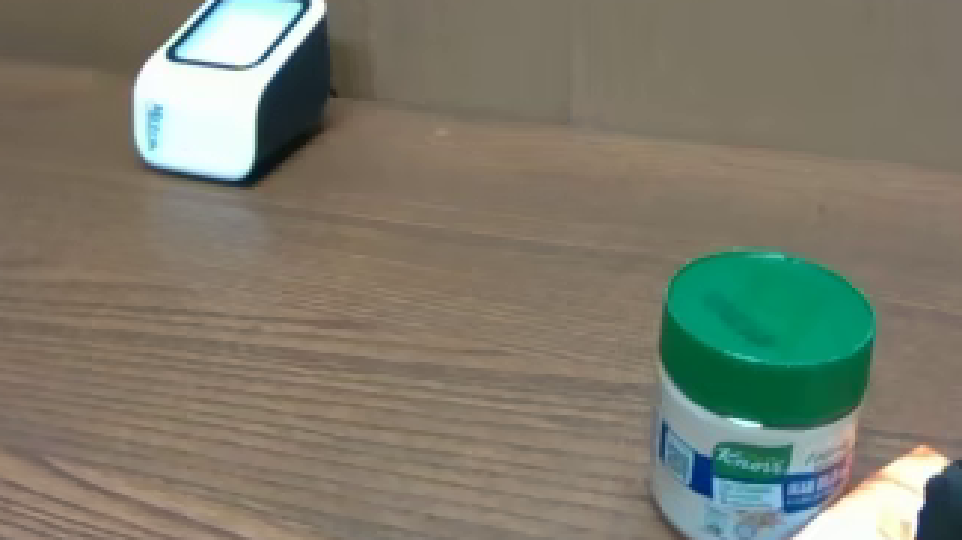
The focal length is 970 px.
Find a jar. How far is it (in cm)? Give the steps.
Position in the image: (764, 348)
Endpoints: (657, 392), (854, 420)
Size in the image = sqrt((854 - 657)^2 + (420 - 392)^2) = 199 px
Actual size ≈ 6.0 cm
Depth = focal length * actual size / size in the image = 970 * 6.0 / 199 = 29.2 cm
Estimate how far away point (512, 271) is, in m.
0.487
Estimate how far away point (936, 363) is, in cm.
41.2
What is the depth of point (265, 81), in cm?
56.7
